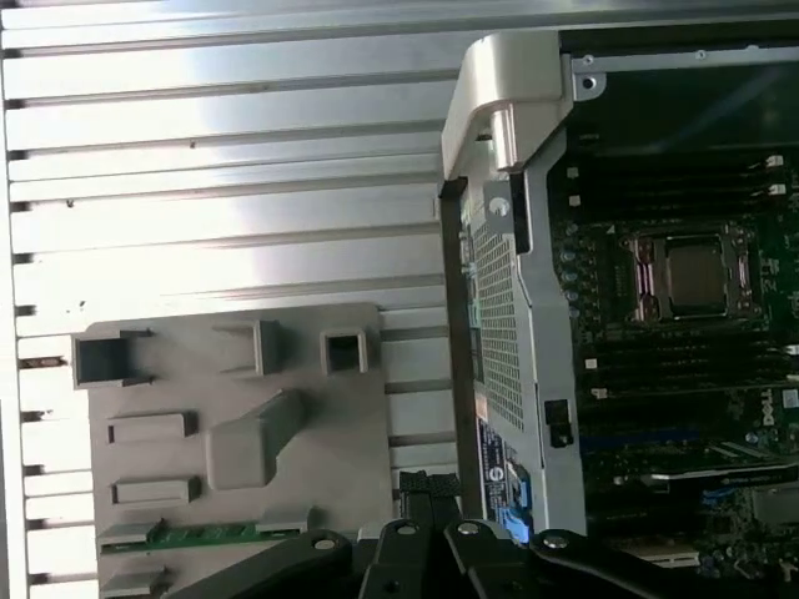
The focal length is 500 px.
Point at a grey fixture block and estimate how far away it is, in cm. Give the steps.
Location: (242, 446)
Endpoints: (242, 416), (274, 475)
Size in the image = √((274 - 242)² + (475 - 416)²) = 67 px
Physical size ≈ 3.2 cm
Distance from the camera = focal length · physical size / size in the image = 500 · 3.2 / 67 = 23.9 cm
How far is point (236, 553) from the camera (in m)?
0.355
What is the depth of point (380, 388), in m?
0.365
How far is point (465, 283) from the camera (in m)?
0.355
